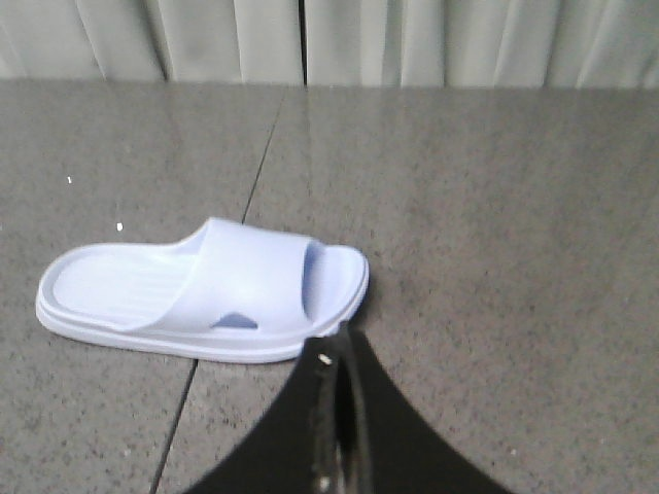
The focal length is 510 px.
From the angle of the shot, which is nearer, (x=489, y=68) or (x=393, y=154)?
(x=393, y=154)

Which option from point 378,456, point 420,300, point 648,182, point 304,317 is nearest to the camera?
point 378,456

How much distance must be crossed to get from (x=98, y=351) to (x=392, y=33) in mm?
510

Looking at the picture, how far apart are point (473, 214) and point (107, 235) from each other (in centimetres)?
32.8

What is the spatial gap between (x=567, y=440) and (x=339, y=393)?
26.6cm

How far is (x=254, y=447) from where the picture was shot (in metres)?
0.072

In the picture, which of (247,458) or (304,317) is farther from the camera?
(304,317)

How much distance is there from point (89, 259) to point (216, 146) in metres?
0.226

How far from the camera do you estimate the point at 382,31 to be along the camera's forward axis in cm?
64.3

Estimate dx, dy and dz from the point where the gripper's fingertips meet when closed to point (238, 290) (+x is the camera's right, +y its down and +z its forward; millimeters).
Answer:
(-61, 5, 216)

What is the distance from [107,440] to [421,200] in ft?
1.070

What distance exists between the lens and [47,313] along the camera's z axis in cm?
35.3

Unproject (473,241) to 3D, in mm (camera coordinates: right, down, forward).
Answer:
(126, 5, 438)

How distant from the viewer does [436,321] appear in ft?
1.214

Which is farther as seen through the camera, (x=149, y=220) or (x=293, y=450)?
(x=149, y=220)

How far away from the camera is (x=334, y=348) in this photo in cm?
10.4

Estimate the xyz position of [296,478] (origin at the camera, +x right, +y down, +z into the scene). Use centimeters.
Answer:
(-0.4, 3.0, 6.4)

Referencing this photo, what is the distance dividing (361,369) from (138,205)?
434mm

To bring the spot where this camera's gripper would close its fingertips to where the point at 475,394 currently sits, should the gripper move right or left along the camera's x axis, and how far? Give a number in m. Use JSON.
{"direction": "right", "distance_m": 0.092}

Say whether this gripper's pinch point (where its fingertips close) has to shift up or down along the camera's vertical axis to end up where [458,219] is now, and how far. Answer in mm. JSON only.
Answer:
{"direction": "up", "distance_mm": 46}

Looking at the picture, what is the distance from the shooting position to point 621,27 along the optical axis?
2.061ft

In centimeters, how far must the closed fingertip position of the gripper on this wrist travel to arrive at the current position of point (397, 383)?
22.8

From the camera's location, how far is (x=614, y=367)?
338 mm

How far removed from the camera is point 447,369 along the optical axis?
1.110 ft

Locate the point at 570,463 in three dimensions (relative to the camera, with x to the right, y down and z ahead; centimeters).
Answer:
(13.9, 13.0, 29.0)

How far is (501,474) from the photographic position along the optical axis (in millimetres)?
285

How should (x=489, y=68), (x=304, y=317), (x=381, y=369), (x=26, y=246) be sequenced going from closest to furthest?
(x=381, y=369) < (x=304, y=317) < (x=26, y=246) < (x=489, y=68)
